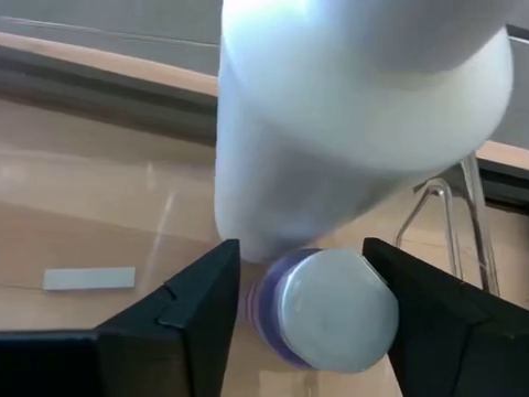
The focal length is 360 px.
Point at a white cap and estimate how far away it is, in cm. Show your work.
Pixel: (338, 307)
Edges: (296, 267), (377, 361)
Size in pixels = √((377 − 296)² + (361 − 267)²) = 124 px
True size ≈ 2.7 cm
Distance from the camera = focal length × true size / size in pixels = 360 × 2.7 / 124 = 7.8 cm
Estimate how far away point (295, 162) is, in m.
0.057
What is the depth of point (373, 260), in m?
0.103
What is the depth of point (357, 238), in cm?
19.2
